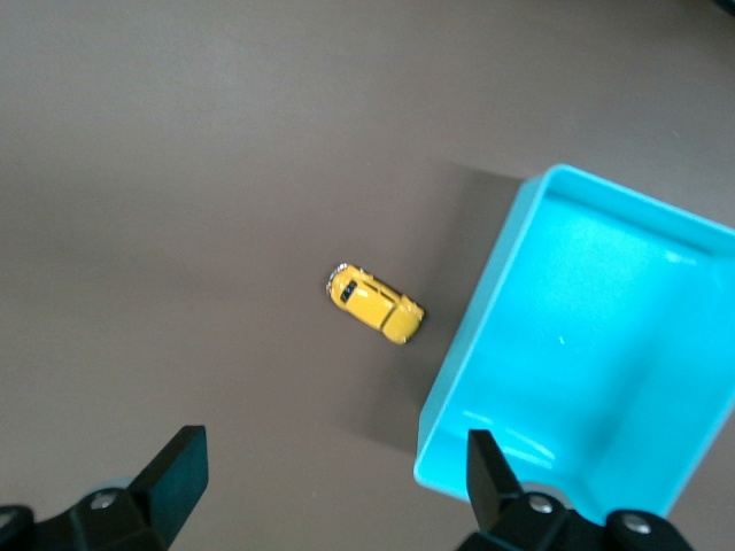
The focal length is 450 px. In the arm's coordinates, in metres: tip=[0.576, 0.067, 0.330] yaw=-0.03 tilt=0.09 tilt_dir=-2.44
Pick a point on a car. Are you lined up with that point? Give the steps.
Car: pixel (376, 305)
Going straight down, the gripper lands at: (375, 284)
Gap right in the picture ≈ 0.001 m
Gap up in the picture ≈ -0.021 m
Picture right, in the arm's axes = (cos(yaw), sin(yaw)) = (cos(-0.03), sin(-0.03)) = (1.000, -0.030)
Picture up, in the arm's axes = (-sin(yaw), cos(yaw)) = (0.030, 1.000)
Move = gap right × picture right + gap up × picture up = 0.001 × (1.000, -0.030) + (-0.021) × (0.030, 1.000) = (0.000, -0.021) m
Target = tip + move = (0.576, 0.067) + (0.000, -0.021) = (0.576, 0.046) m
Length of the move = √(0.000² + (-0.021)²) = 0.021 m
Lined up (within 0.02 m)? 0.021 ≥ 0.02, so no
